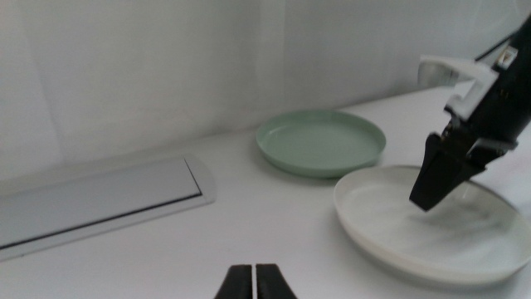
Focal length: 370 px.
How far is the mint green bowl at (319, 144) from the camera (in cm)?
50.0
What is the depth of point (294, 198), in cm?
42.9
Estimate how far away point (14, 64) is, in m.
0.414
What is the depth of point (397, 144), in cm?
53.6
